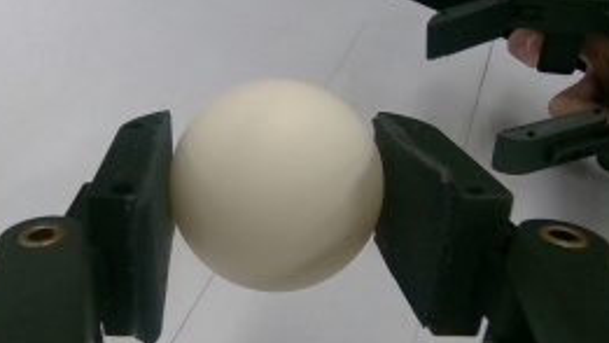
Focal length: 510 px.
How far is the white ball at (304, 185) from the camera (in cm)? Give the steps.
True size ~ 4.2 cm
Opposite edges: (171, 185), (381, 185)
Apparent size = 381 - 171 = 210 px
Depth = focal length * true size / apparent size = 510 * 4.2 / 210 = 10.2 cm
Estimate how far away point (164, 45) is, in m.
0.32
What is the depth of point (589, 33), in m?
0.26
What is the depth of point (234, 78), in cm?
30.9
